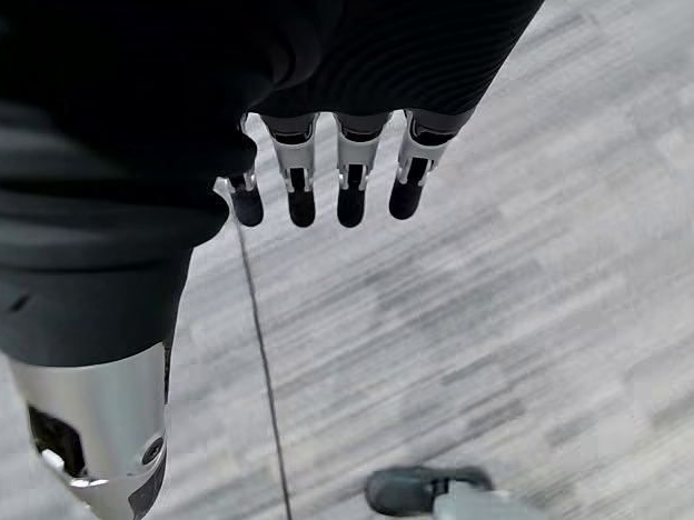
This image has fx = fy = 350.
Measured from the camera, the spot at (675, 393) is 52.7 cm away.
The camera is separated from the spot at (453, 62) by 8.1 cm.
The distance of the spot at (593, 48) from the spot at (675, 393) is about 60.4 cm.
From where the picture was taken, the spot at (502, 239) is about 60.4 cm away.
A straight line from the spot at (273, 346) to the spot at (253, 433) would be 14.5 cm long.
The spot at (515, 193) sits 62.1 cm from the camera.
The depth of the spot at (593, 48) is 67.5 cm.
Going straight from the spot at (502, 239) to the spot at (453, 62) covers 57.4 cm.
